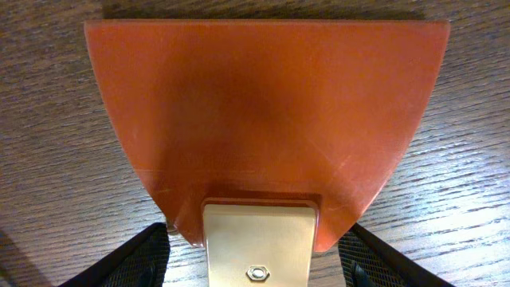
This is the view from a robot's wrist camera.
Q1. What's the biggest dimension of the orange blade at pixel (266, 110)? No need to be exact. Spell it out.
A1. three inches

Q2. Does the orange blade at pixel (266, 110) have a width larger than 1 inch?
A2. yes

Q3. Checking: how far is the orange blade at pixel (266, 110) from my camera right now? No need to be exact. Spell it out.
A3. three inches

